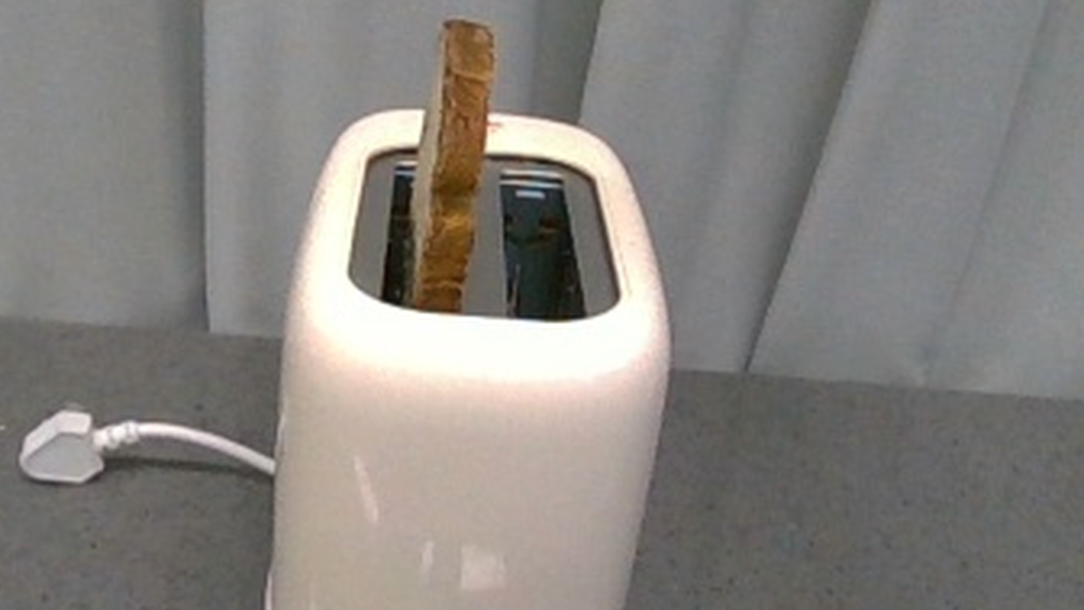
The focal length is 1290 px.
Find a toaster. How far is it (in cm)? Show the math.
Pixel: (469, 447)
Opposite edges: (282, 405), (655, 434)
Size in pixels = √((655 - 282)² + (434 - 405)²) = 374 px
True size ≈ 12.2 cm
Depth = focal length × true size / size in pixels = 1290 × 12.2 / 374 = 42.1 cm
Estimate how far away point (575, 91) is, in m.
0.647
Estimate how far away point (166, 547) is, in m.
0.564
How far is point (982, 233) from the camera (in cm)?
66.8
